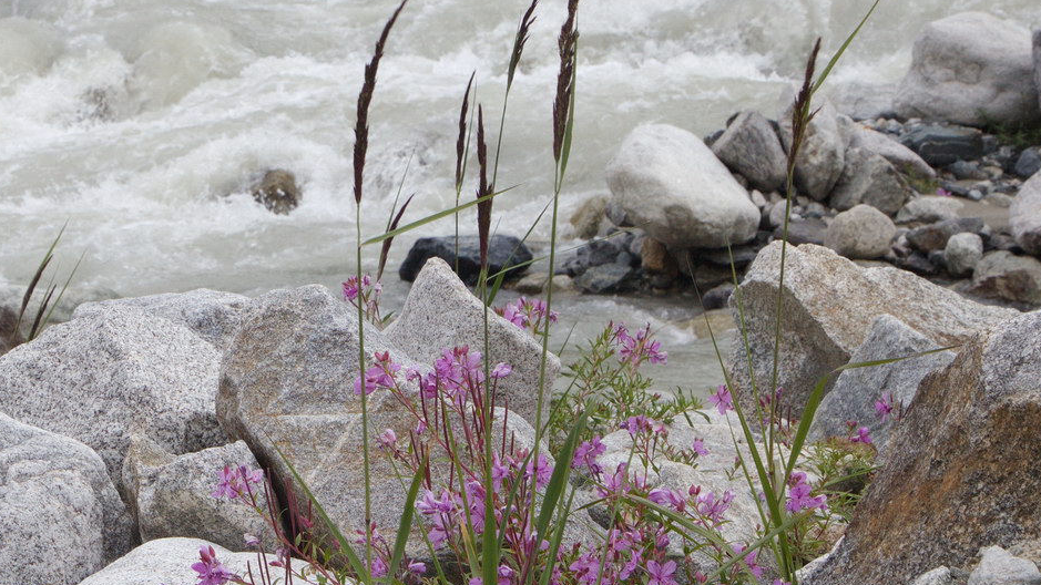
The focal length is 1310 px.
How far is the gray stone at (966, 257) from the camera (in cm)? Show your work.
Edges: (964, 231), (964, 278)
Real size ≈ 34.0 cm
Size in the image = 278 - 231 = 47 px
Depth = focal length · real size / size in the image = 1310 · 34.0 / 47 = 947.7 cm
